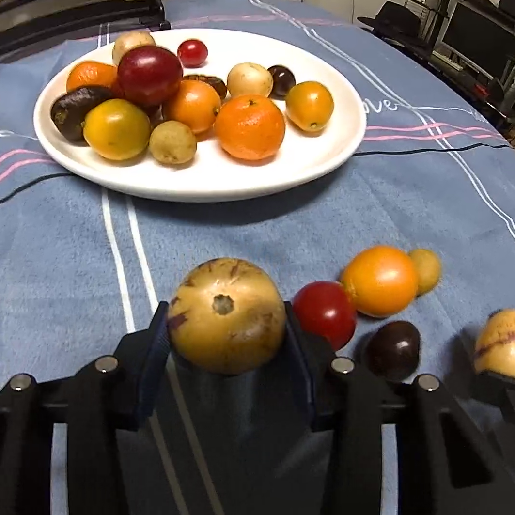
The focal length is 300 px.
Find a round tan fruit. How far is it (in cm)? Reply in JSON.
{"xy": [227, 310], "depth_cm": 9.9}
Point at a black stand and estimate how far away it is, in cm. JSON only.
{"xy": [125, 11], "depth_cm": 34.2}
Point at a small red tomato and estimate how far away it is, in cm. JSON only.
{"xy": [324, 310], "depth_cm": 11.0}
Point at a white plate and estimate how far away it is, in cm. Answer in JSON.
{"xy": [208, 186], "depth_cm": 13.3}
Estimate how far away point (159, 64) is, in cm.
14.7
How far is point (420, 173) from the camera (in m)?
0.204
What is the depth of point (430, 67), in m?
0.794
